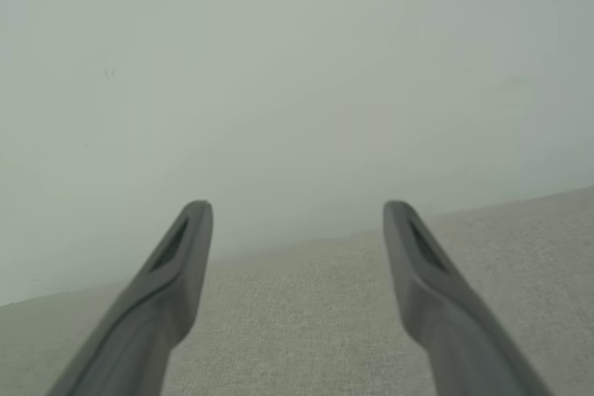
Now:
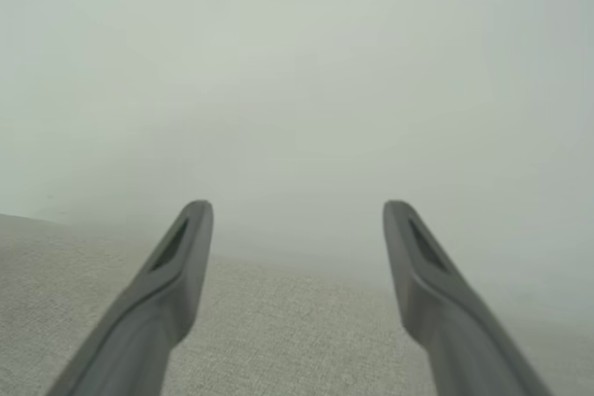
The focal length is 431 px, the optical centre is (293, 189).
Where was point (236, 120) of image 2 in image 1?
[163, 157]
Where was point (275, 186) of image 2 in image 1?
[215, 196]
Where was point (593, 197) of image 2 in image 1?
[441, 115]
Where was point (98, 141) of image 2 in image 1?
[58, 216]
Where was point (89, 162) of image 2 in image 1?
[58, 236]
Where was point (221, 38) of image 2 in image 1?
[126, 98]
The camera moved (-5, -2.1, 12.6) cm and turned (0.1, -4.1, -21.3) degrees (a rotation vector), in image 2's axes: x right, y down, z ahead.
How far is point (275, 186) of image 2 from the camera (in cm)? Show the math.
In image 1: (215, 196)
Lens distortion: small
With the camera's turn undone = (215, 196) rotated by (-0.1, 4.1, 21.3) degrees = (248, 174)
Shift in x = 248 - 275 = -27 px
Pixels from centre = 248 - 293 = -45 px
Depth = (focal length * move right - pixels from centre * move ahead) / shift = (431 * (-5) - (-45) * 12.6) / (-27) = (-2155 - (-567)) / (-27) = -1588 / (-27) = 58.8 cm
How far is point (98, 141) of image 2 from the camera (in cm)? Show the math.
In image 1: (58, 216)
Lens distortion: small
With the camera's turn undone = (58, 216) rotated by (-0.1, 4.1, 21.3) degrees = (102, 137)
Shift in x = 102 - 98 = 4 px, too small to triangulate
Depth by eye ≈ 69.4 cm
